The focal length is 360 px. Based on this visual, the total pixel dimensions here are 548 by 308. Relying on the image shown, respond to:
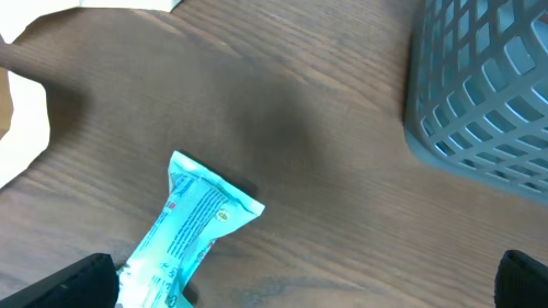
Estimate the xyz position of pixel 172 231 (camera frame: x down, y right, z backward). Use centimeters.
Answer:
(5.3, -6.9, -24.5)

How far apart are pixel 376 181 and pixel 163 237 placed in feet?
0.668

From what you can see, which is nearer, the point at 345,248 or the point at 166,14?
the point at 345,248

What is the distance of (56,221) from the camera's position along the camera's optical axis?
273 mm

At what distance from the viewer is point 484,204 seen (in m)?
0.363

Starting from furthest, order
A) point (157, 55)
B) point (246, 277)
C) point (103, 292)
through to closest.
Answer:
1. point (157, 55)
2. point (246, 277)
3. point (103, 292)

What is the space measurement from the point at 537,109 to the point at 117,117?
1.039 ft

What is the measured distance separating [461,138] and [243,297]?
0.732ft

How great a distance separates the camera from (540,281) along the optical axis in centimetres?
7.2

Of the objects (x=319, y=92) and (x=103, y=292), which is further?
(x=319, y=92)

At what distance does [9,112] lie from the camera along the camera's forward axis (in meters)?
0.262

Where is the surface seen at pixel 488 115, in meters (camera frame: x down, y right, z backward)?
(-0.029, 0.162, -0.262)

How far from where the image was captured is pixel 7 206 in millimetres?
270

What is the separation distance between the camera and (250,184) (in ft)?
1.037

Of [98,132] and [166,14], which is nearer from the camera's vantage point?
[98,132]

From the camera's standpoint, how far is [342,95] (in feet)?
1.217

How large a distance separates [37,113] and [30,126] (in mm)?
14

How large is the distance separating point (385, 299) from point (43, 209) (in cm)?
28.6

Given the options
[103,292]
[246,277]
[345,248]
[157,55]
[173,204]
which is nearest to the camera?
[103,292]

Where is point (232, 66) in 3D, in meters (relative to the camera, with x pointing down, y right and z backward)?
(-0.087, -0.041, -0.355)

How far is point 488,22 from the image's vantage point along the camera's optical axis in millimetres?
248

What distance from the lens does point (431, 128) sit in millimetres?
321

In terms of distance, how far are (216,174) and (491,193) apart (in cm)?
29.0
